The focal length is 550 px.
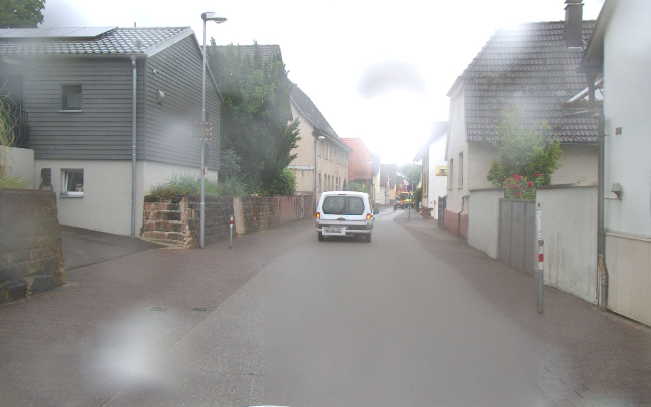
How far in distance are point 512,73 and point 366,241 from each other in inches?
384

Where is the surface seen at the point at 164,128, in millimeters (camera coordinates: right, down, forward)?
(-5045, -2063, 16608)

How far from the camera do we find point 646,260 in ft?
21.5

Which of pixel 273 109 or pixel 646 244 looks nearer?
pixel 646 244

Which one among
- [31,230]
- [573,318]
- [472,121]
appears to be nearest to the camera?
[573,318]

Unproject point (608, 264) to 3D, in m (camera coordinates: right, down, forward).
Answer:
(3.75, 0.82, 7.41)

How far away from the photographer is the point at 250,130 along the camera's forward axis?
79.7 feet

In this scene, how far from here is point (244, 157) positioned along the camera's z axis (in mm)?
24371

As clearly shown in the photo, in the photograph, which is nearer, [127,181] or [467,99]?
[127,181]

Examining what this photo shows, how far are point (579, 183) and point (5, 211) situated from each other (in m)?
8.42

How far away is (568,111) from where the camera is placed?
901cm

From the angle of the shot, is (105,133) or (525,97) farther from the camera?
(525,97)

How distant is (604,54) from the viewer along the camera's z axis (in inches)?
307

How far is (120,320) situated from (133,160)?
973 cm

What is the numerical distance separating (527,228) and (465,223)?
24.9 ft

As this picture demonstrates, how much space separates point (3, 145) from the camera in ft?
28.8

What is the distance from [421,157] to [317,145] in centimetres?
954

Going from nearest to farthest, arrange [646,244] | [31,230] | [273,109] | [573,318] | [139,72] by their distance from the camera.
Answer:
[646,244] < [573,318] < [31,230] < [139,72] < [273,109]

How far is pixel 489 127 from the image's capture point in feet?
64.3

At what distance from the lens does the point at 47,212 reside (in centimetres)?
839

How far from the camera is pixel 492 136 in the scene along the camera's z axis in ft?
62.6

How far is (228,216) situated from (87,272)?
28.0ft

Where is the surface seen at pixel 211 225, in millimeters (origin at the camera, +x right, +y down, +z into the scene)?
(-3667, 738, 16755)
